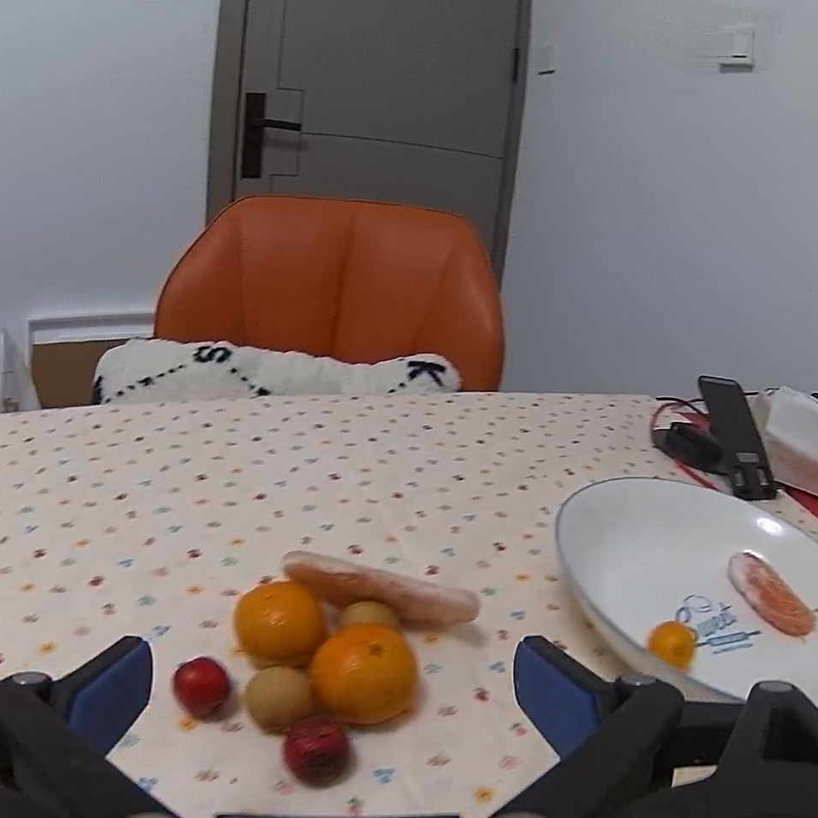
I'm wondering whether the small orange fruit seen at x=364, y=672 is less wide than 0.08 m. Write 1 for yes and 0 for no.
1
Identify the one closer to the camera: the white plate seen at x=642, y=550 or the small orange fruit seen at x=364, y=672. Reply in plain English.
the small orange fruit
